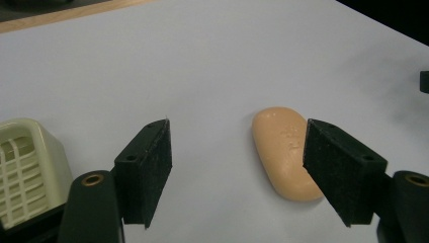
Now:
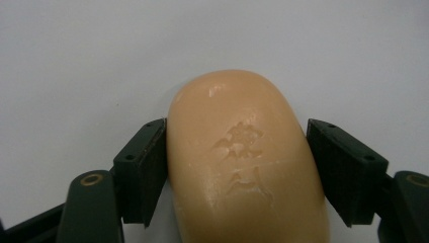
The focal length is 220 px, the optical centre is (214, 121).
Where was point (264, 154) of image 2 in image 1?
[298, 139]
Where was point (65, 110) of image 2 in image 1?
[189, 122]
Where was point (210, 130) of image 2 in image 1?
[273, 129]
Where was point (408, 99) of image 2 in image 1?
[359, 130]
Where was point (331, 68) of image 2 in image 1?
[321, 113]
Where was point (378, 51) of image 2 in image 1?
[343, 107]
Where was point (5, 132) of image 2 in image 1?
hidden
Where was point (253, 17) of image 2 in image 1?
[280, 87]
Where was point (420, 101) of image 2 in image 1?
[365, 131]
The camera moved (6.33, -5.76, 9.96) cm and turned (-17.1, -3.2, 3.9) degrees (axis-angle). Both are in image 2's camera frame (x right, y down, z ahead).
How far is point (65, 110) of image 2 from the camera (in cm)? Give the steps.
In image 1: (189, 122)
Lens distortion: small
With the camera's turn undone = (189, 122) rotated by (17.1, 3.2, -3.9) degrees = (198, 56)
Parallax in x = 198 − 65 = 133 px
Pixels from centre = 198 − 214 = -16 px
Depth = (focal length × move right − pixels from centre × move ahead) / parallax = (220 × 6.33 − (-16) × 9.96) / 133 = (1392.6 − (-159.36)) / 133 = 1551.96 / 133 = 11.7 cm
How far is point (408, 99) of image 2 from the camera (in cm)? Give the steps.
In image 1: (359, 130)
Lens distortion: small
With the camera's turn undone = (359, 130) rotated by (17.1, 3.2, -3.9) degrees = (382, 51)
Parallax in y = 51 − 99 = -48 px
Pixels from centre = 51 − 121 = -70 px
Depth = (focal length × move down − pixels from centre × move ahead) / parallax = (220 × (-5.76) − (-70) × 9.96) / (-48) = (-1267.2 − (-697.2)) / (-48) = -570 / (-48) = 11.9 cm
